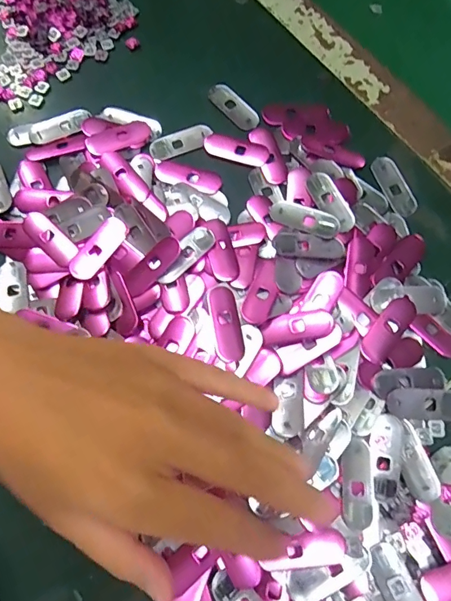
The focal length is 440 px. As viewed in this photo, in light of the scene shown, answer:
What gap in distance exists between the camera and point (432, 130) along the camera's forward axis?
13.61 inches

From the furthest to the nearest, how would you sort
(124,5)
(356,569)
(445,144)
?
(124,5), (445,144), (356,569)

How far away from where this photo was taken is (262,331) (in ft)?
0.939

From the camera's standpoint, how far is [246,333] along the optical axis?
0.924ft

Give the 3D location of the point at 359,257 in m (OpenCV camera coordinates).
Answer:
(0.092, -0.030, 0.302)

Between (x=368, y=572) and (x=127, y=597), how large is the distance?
0.450 feet

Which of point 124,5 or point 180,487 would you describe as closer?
point 180,487

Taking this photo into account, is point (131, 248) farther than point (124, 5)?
No

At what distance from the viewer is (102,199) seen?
0.310 m

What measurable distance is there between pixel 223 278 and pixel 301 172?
0.103 m

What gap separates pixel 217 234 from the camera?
1.010 feet

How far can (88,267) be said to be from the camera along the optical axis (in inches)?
11.70

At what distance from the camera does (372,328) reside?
0.287 m

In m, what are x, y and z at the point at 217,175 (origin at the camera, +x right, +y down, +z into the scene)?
(-0.006, -0.094, 0.330)

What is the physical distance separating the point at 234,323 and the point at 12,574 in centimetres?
19.6

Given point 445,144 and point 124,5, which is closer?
point 445,144

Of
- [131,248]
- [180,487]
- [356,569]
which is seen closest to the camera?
[180,487]

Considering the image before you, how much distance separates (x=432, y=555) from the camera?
0.817ft

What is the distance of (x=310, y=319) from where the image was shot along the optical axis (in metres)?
0.279

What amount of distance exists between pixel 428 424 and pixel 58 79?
37.8cm

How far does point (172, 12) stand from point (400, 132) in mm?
223

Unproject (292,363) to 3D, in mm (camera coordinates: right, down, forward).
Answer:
(43, 40, 279)

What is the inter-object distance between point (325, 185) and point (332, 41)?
150mm
